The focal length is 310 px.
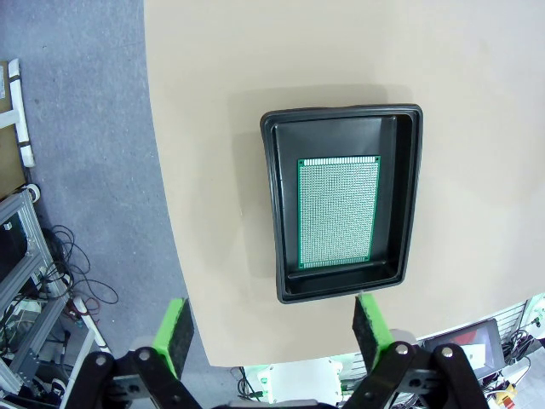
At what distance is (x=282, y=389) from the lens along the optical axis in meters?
0.529

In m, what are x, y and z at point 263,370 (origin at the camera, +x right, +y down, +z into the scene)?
(-0.018, 0.344, 0.593)

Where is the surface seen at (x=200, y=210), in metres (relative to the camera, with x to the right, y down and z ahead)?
(-0.068, 0.001, 0.288)

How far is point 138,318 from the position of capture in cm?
146.5

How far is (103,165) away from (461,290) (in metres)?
1.228

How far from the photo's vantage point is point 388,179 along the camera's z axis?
0.286 m

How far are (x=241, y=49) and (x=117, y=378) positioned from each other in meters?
0.239

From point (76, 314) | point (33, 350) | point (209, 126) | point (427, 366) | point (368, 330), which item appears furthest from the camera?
point (76, 314)

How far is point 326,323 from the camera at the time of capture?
0.369m

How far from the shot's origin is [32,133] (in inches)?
39.14

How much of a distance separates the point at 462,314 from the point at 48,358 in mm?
2358

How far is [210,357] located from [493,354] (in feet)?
2.353

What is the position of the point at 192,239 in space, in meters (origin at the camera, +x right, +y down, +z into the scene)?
(-0.080, 0.030, 0.300)

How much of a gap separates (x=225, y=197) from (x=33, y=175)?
4.265 ft

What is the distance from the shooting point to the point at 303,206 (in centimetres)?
29.2

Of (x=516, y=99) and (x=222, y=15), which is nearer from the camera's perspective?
(x=222, y=15)

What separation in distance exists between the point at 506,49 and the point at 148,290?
155.4cm

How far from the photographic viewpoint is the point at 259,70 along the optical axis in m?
0.237

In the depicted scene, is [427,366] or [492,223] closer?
[427,366]

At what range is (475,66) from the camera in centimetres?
24.3

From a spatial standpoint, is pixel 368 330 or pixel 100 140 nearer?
pixel 368 330

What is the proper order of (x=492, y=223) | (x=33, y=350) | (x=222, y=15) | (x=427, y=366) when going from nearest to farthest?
(x=427, y=366)
(x=222, y=15)
(x=492, y=223)
(x=33, y=350)

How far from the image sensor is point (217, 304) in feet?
1.118
